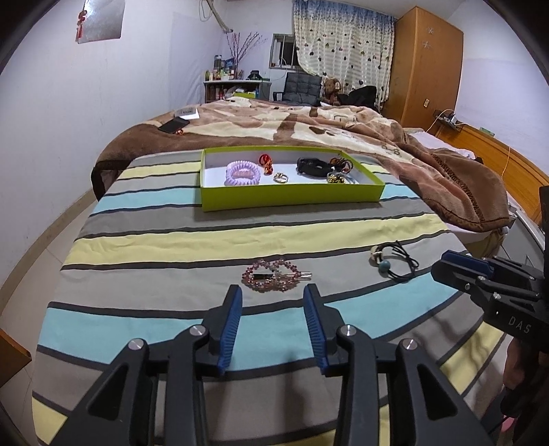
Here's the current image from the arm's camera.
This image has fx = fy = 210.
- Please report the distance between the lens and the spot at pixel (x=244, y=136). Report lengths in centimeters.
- Looks like 72.5 centimetres.
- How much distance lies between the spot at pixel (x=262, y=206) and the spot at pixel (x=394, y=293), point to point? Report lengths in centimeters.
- It comes to 18.7 centimetres.
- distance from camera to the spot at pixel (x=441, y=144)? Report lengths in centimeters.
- About 109.6 centimetres.
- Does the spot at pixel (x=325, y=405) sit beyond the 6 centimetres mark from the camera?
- yes
